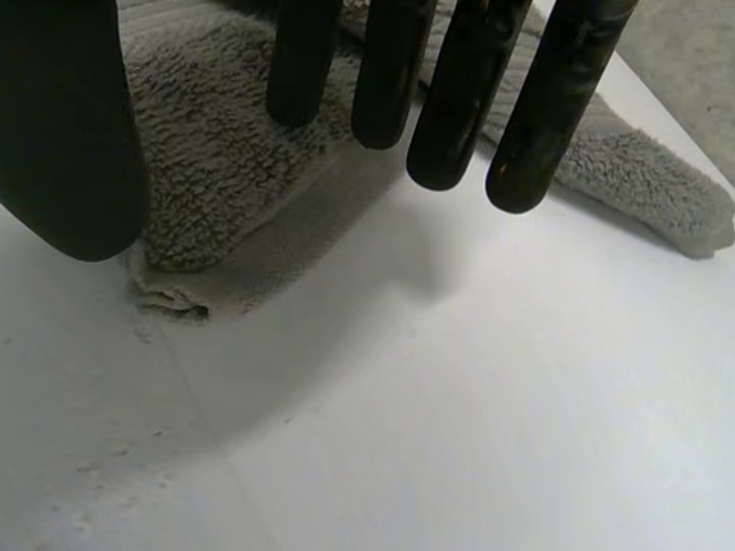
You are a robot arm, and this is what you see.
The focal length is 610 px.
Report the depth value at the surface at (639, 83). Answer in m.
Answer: 0.537 m.
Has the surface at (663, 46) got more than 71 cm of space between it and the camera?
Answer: no
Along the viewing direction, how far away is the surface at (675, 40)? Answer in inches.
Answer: Maybe 20.6 in.
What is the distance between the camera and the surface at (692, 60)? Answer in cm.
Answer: 51.9 cm.
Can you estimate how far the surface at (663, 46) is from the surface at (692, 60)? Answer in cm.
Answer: The distance is about 2.7 cm.
